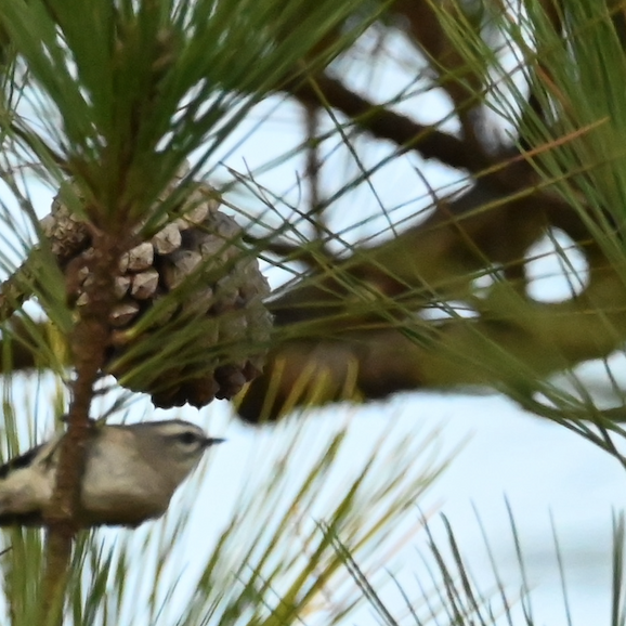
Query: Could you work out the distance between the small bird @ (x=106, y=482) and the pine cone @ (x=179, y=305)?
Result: 7.2 cm.
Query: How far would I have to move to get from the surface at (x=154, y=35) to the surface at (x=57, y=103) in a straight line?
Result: 3.6 cm.
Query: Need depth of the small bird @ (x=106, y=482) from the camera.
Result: 83.9 cm.
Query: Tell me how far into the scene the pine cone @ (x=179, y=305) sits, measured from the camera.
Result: 87.0 cm.
